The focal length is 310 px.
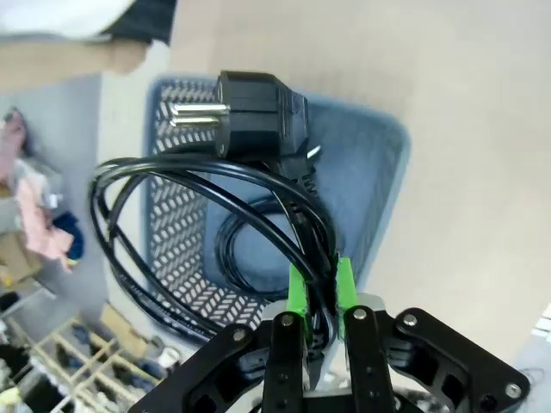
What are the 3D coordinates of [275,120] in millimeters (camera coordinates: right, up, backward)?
(0, 34, -113)

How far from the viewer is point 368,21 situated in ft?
0.92

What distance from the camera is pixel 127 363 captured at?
2.21 meters

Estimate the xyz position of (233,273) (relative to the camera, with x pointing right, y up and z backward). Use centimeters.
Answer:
(-6.0, -8.7, -43.0)

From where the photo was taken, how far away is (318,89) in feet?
1.06

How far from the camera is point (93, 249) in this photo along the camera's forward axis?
79.70 inches

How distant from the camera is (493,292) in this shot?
1.069 feet

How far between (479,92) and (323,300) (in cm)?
28.4

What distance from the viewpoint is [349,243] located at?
0.37 metres

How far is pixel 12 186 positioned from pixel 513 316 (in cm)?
300.4

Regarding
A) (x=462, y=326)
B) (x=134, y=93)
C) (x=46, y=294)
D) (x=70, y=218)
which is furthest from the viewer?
(x=46, y=294)

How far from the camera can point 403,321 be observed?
0.324 ft

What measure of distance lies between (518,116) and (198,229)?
42.2cm

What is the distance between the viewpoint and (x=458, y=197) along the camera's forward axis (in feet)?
1.02

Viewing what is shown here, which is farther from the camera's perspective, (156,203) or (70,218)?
(70,218)

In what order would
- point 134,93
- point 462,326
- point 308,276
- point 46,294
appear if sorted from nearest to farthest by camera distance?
1. point 308,276
2. point 462,326
3. point 134,93
4. point 46,294

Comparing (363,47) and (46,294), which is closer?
(363,47)

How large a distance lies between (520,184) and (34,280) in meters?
3.83

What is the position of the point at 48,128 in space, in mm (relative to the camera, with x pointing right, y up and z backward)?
(-1664, 604, -1795)

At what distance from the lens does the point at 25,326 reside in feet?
10.80

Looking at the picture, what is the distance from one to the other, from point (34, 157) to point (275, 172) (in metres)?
2.72

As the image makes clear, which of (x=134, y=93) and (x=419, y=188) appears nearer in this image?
(x=419, y=188)

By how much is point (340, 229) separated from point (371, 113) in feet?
0.46
